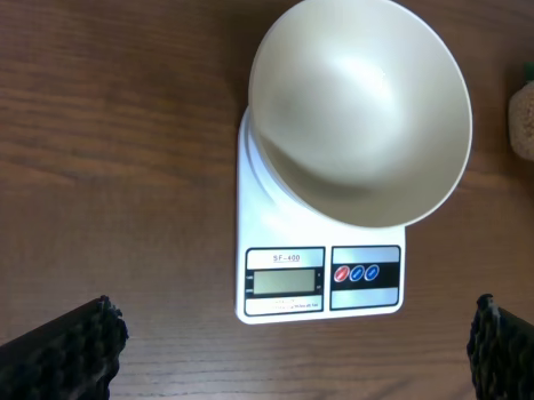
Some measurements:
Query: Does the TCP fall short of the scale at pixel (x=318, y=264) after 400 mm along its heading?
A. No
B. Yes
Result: A.
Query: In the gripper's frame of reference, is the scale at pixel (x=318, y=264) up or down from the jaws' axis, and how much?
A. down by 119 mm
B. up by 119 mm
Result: A.
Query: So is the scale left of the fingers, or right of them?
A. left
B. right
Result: B.
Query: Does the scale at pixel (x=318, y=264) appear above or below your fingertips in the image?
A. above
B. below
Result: A.
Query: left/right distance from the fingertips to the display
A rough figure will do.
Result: left by 19 mm
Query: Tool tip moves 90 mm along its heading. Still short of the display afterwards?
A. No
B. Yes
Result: B.
